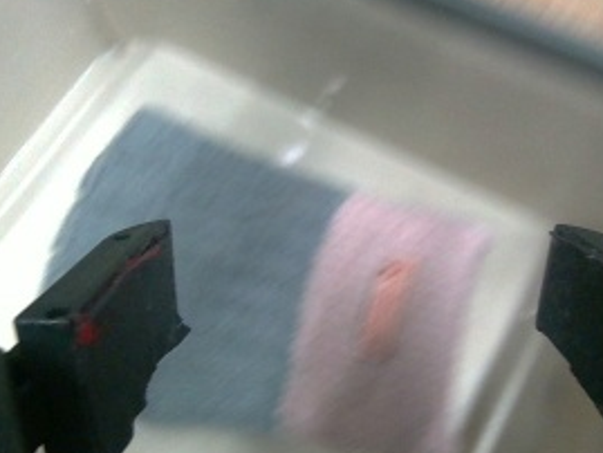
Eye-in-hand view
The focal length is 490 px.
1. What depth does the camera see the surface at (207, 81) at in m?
About 0.234 meters.
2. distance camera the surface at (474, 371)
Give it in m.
About 0.178 meters.
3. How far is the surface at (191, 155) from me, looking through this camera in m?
About 0.194 meters.
